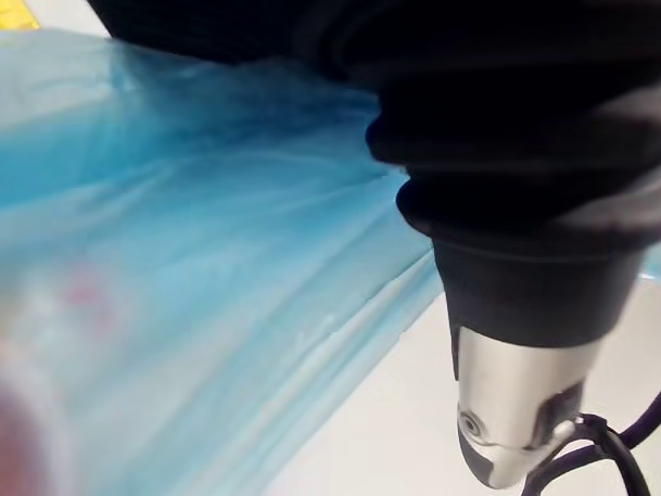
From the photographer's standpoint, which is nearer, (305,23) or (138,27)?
(305,23)

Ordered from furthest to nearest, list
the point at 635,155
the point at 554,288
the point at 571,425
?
1. the point at 571,425
2. the point at 554,288
3. the point at 635,155

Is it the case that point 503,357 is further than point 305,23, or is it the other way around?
point 503,357

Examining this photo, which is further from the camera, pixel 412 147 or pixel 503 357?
pixel 503 357

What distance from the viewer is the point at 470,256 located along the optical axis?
8.0cm

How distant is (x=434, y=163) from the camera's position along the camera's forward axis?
67mm

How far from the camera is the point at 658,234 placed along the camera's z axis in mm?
61

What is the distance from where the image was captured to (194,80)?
0.133 metres

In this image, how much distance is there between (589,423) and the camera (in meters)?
0.122

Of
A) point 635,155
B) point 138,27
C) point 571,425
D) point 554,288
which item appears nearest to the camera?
point 635,155

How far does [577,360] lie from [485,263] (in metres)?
0.043

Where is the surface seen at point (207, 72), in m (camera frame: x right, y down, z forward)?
(-0.047, -0.068, 0.130)

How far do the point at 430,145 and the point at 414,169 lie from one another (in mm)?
13

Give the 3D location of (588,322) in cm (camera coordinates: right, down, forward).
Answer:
(6.4, 1.9, 8.0)

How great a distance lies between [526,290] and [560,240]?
0.020 metres

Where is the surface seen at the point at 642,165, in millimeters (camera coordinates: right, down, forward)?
(53, -14, 55)

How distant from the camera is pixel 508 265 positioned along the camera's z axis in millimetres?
75

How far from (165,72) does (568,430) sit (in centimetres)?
19.7

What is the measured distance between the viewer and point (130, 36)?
213mm

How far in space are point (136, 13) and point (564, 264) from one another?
247 mm

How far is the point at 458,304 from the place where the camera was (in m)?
0.095

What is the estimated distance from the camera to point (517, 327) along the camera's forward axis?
0.086 m

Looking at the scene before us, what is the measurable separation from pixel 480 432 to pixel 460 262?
0.262 feet
